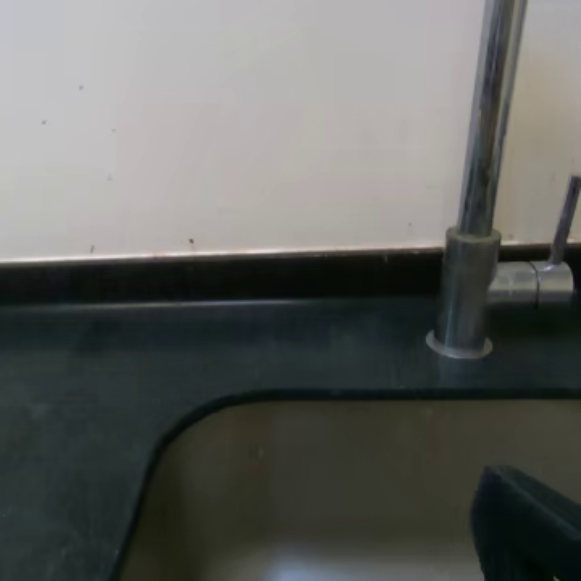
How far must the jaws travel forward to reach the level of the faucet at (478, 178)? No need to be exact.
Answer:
11 inches
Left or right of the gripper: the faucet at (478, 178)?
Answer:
right
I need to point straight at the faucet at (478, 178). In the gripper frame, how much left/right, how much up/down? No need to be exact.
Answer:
right: 7 inches / down: 1 inch
